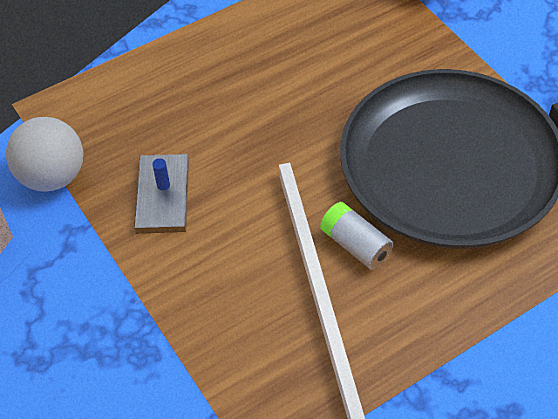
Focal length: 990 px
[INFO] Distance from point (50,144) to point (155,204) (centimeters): 8.9
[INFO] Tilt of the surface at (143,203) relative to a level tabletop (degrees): 0
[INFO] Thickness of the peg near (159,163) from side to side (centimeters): 1.0
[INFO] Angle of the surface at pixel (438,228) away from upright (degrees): 89
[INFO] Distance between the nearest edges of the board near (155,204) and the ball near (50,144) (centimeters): 4.3
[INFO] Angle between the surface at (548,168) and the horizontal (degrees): 31
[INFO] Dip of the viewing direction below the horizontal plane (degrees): 54
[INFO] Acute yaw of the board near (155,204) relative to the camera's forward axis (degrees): 1
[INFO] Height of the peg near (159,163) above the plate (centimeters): 2.7
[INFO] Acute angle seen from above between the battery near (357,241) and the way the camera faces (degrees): 42
